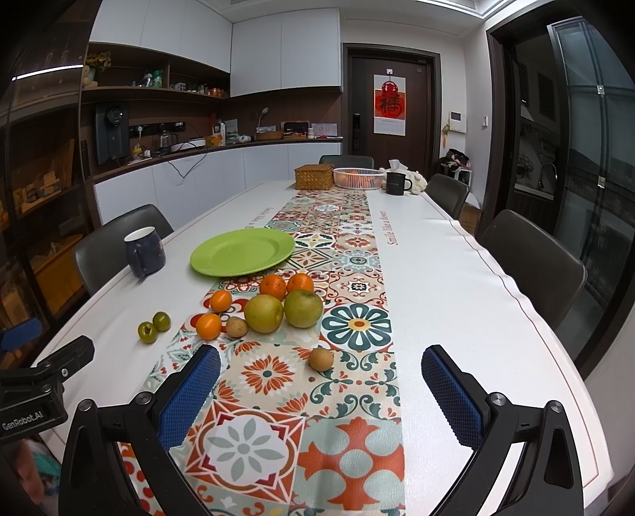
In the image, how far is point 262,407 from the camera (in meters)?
0.213

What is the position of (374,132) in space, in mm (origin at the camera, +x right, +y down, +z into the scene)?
(546, -1454, 2186)

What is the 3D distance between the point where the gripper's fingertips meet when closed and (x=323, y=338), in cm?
17.6

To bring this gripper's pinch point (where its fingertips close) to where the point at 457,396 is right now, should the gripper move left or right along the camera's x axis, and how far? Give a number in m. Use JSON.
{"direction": "right", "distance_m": 0.049}

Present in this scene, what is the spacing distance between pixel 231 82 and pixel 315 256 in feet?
7.330

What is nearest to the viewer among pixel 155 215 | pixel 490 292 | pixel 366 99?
pixel 490 292

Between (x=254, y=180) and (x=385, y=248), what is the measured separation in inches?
76.86

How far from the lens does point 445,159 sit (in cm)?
195.9

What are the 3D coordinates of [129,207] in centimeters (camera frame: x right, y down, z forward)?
(-92.7, -31.8, 88.5)

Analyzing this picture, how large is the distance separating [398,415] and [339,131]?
94.01 inches

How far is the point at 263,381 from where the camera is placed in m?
0.240

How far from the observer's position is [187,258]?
0.499 metres

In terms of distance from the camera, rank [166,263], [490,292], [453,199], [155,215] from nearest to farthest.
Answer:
1. [490,292]
2. [166,263]
3. [155,215]
4. [453,199]

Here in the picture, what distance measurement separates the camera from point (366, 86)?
76.23 inches

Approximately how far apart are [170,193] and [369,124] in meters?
1.998

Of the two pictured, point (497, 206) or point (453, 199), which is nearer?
point (453, 199)

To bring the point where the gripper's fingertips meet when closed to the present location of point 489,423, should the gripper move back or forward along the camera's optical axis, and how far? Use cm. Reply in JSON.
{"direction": "back", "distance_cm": 7.5}

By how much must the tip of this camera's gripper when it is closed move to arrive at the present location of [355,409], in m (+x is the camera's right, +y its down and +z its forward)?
(0.033, 0.096, 0.083)

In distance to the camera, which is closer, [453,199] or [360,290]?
[360,290]

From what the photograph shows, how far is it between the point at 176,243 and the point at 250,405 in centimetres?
52.7

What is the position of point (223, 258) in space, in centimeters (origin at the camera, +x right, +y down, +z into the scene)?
(-20.2, -3.1, 48.0)

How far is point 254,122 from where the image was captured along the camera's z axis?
2.085 metres

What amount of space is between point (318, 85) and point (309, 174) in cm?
129.0

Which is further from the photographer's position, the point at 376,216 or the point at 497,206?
the point at 497,206

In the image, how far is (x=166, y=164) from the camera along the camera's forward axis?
107.8cm

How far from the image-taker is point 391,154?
228.1 centimetres

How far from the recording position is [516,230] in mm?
462
